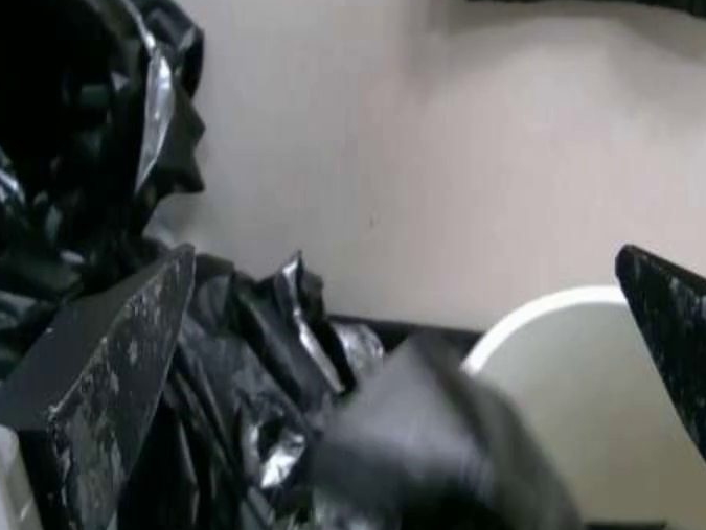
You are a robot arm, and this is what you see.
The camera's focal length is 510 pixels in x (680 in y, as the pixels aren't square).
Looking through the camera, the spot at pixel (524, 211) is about 22.9 inches away.
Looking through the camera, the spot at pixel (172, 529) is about 16.5 inches away.
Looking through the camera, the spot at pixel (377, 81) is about 20.8 inches away.
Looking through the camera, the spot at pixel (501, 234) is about 23.6 inches away.
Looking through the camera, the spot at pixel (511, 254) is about 24.1 inches away.
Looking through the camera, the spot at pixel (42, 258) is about 18.9 inches away.
